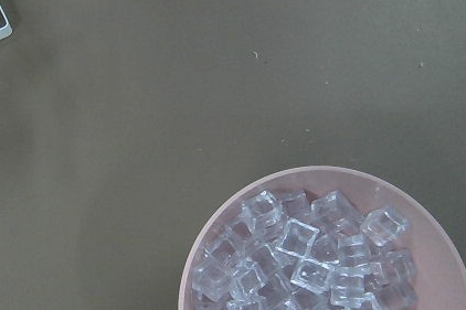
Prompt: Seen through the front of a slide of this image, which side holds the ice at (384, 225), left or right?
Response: right

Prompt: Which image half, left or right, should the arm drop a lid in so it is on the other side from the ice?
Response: left

